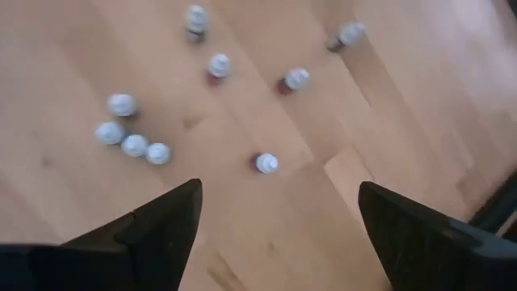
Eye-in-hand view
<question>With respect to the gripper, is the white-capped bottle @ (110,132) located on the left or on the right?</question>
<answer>Left.</answer>
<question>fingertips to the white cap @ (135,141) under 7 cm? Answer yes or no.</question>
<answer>No.</answer>
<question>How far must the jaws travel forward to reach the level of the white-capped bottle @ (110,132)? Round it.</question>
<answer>About 4 in.</answer>
